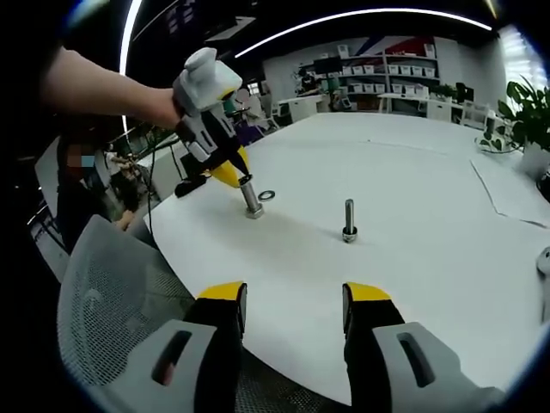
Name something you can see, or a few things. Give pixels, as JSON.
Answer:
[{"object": "grey mesh-backed chair", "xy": [112, 284]}]

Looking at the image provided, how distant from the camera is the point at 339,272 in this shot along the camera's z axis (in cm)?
19.5

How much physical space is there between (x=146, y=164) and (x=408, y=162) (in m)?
2.610

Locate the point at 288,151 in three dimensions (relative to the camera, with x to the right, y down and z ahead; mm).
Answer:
(4, -177, 571)

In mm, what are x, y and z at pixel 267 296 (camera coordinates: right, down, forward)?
(-22, 105, 190)

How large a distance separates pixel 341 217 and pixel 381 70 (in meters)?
5.155

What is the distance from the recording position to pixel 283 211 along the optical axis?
1.035 ft

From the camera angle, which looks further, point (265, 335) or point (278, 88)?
point (278, 88)

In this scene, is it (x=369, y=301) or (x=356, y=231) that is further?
(x=356, y=231)

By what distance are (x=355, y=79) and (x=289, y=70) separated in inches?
79.49

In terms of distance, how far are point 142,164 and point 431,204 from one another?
119.89 inches

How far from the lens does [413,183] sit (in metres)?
0.291

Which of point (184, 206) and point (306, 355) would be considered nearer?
point (306, 355)

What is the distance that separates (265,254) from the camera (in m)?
0.245

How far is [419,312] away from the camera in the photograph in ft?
0.403

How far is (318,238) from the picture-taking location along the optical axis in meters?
0.246

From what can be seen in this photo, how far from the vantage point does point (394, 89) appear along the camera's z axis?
3.329 meters

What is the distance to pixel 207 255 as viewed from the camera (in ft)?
0.863
